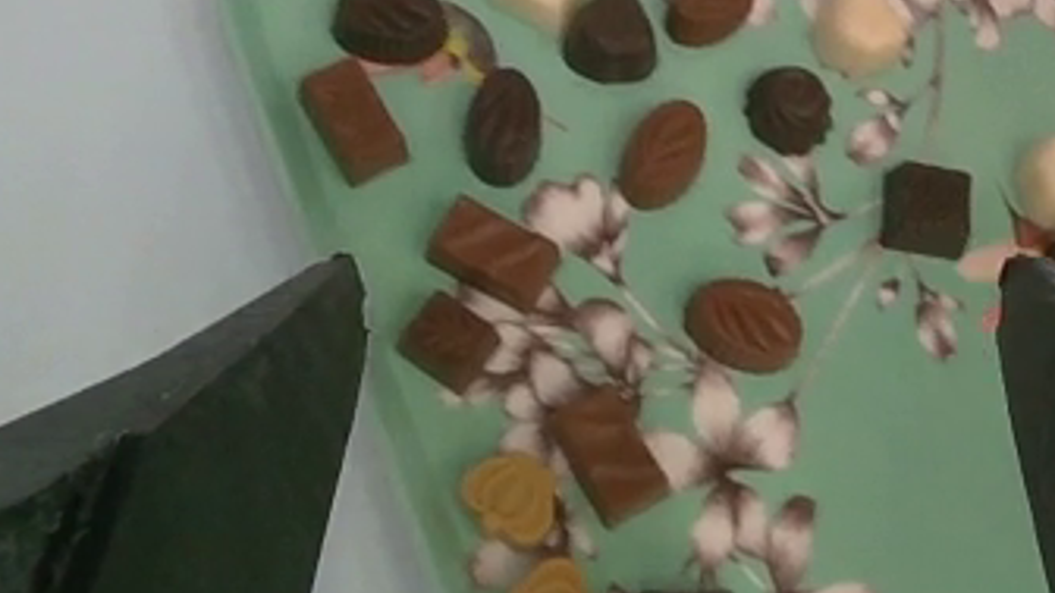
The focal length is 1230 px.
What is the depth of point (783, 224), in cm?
38.4
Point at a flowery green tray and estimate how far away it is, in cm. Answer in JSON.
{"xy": [846, 484], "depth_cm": 35.3}
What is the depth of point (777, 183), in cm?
39.0
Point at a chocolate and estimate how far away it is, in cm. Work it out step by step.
Location: (481, 249)
Endpoints: (438, 226), (547, 283)
Span in the image = √((547 − 438)² + (283 − 226)²) = 123 px
Actual span ≈ 3.5 cm
Distance = focal length × actual span ÷ span in the image = 1230 × 3.5 ÷ 123 = 35.0 cm
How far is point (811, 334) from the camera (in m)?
0.370
